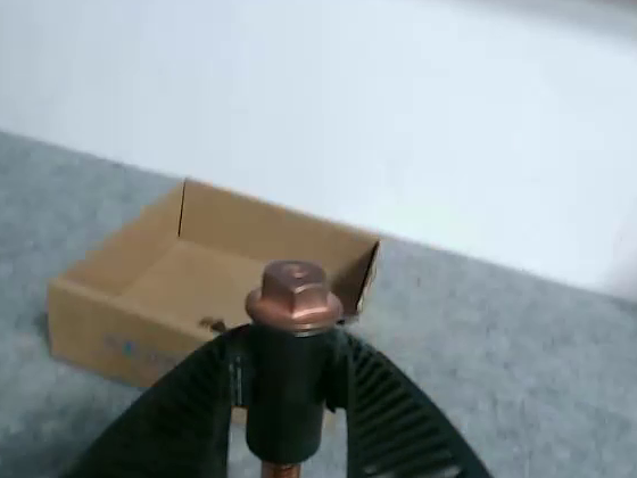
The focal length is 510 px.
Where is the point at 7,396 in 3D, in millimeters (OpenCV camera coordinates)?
(-150, 76, 247)

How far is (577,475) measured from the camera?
0.908 ft

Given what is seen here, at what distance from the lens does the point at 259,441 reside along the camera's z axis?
0.115 m

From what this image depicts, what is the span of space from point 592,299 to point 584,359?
95mm

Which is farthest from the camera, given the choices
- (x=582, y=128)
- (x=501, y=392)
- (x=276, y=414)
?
(x=582, y=128)

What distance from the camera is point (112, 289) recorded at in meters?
0.311

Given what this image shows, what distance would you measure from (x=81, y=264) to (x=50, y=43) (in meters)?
0.282

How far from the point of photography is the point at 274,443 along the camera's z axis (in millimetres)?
114

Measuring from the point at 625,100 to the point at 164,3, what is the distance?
36.8 centimetres

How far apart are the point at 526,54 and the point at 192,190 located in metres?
0.268

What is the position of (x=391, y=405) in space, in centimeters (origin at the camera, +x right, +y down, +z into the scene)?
(1.4, 3.2, 9.9)

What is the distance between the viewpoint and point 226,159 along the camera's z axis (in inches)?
18.57

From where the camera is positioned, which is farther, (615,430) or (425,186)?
(425,186)

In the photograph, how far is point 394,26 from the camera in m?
0.397

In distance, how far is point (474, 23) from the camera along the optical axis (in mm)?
386

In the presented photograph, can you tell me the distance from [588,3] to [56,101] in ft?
1.471

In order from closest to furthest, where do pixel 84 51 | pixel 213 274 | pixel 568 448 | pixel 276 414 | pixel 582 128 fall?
pixel 276 414 < pixel 568 448 < pixel 213 274 < pixel 582 128 < pixel 84 51

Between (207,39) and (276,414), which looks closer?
(276,414)

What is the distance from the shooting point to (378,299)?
380 mm

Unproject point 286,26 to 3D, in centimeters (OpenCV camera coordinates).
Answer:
(-2.6, -16.9, 41.1)

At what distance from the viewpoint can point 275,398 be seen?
4.42 inches

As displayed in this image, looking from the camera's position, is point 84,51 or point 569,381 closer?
point 569,381

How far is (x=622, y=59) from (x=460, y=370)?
0.258 metres
